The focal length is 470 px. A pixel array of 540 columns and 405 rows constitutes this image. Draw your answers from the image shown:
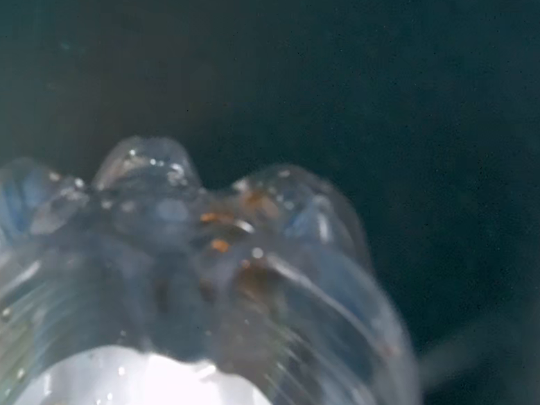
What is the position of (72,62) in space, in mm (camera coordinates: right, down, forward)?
(-40, -27, 87)

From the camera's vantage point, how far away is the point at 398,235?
8.1cm

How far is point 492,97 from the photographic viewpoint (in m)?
0.07

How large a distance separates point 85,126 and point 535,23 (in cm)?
7.2

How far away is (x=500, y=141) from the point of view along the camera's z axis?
2.91 inches

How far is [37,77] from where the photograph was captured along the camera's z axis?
0.297 ft

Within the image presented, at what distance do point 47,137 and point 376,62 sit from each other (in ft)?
0.22

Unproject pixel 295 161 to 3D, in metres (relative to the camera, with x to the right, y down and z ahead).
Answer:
(0.003, -0.006, 0.081)

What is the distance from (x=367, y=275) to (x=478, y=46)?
0.112 feet

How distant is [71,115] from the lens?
9.1 cm

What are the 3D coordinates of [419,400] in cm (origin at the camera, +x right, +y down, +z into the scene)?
(2.2, 3.0, 8.7)

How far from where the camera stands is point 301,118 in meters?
0.08

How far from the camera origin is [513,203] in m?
0.08

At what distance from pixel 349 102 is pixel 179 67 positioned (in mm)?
29

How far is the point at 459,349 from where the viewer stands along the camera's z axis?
3.30 inches

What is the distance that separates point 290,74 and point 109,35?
1.38 inches

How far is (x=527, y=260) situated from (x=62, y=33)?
0.09 metres

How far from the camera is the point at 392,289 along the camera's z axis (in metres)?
0.08
